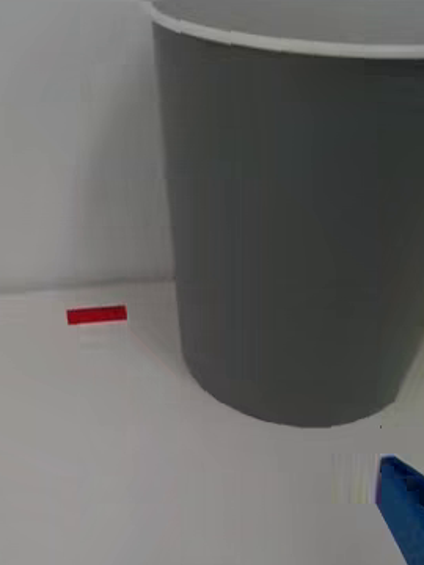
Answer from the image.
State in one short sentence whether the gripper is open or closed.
I can't tell, because too little of the gripper is in view.
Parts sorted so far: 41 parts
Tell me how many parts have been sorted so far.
41 parts
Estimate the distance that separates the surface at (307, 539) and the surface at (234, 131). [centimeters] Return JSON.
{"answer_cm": 20.8}
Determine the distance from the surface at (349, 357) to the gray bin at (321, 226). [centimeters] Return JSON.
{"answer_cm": 9.2}
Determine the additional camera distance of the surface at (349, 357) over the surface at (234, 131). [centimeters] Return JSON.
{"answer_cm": 7.3}
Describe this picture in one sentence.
A dark gray tapered container with a pale rim stands on a white surface near a small red strip, with part of a blue object at the lower right edge.
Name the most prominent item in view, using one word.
Container
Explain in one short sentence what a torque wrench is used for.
A torque wrench is used to tighten bolts or nuts to a set torque.
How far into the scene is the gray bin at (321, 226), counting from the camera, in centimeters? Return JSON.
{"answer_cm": 29.7}
